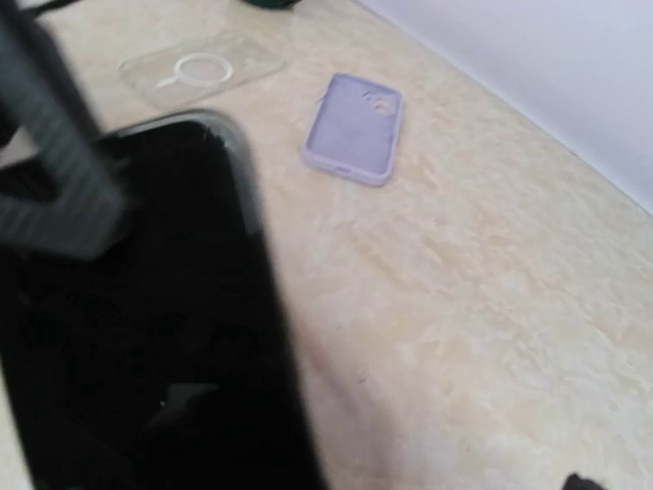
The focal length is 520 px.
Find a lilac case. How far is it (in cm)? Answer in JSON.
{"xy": [352, 138], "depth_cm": 45.4}
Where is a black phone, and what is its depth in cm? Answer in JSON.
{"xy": [148, 362], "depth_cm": 10.8}
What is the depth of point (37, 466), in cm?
10.9
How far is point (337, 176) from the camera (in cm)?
41.6
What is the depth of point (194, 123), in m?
0.11
